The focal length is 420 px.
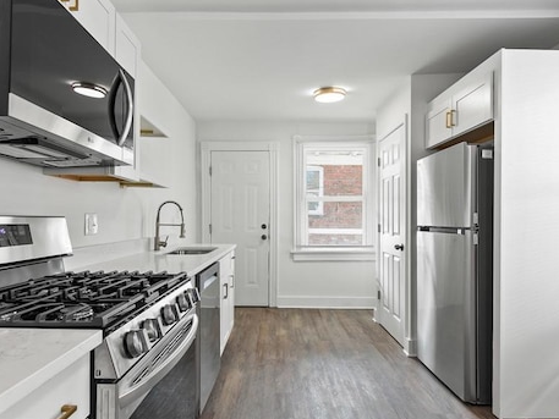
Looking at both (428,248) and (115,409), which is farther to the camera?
(428,248)

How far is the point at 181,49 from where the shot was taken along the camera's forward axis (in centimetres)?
293

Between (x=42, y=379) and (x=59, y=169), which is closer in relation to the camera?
(x=42, y=379)

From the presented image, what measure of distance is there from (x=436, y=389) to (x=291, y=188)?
299 centimetres

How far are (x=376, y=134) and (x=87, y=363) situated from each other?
460cm

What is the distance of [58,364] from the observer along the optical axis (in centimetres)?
74

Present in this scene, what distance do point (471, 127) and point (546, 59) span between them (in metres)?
0.52

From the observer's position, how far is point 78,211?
215 cm

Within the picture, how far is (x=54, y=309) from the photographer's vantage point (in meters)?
1.03

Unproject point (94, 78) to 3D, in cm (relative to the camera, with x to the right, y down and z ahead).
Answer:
(-68, -48, 153)

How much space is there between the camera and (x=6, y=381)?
64cm

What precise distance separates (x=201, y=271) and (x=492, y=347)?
1.78m

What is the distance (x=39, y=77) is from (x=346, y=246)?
175 inches

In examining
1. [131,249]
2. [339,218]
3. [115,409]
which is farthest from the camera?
[339,218]

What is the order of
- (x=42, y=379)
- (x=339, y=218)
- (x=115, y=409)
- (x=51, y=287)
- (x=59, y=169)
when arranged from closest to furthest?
1. (x=42, y=379)
2. (x=115, y=409)
3. (x=51, y=287)
4. (x=59, y=169)
5. (x=339, y=218)

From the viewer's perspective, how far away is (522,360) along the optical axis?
7.79 feet

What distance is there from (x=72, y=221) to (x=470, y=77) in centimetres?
252

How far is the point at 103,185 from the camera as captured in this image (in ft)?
8.15

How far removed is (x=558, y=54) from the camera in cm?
238

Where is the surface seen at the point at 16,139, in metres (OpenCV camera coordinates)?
(-0.81, -0.22, 1.28)

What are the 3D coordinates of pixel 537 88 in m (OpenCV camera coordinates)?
(1.43, -0.67, 2.37)

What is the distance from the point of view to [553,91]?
2.37 m

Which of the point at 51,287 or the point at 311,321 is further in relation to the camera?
the point at 311,321
